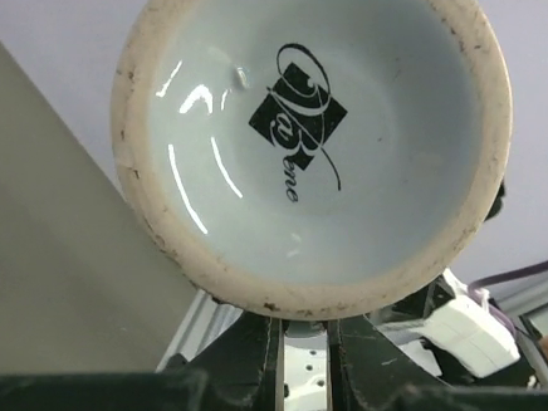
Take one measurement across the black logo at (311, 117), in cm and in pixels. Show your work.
True size ≈ 1.5 cm
Edge pixels: (267, 140), (338, 104)
Apparent size = √((338 − 267)² + (140 − 104)²) = 80 px
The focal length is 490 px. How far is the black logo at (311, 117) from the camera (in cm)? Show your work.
Distance from the camera = focal length × true size / apparent size = 490 × 1.5 / 80 = 9.2 cm
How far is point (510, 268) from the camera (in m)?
0.793
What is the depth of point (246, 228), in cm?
9.3
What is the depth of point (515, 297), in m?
0.814
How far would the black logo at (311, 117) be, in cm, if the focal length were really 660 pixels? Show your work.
Distance from the camera = focal length × true size / apparent size = 660 × 1.5 / 80 = 12.4 cm
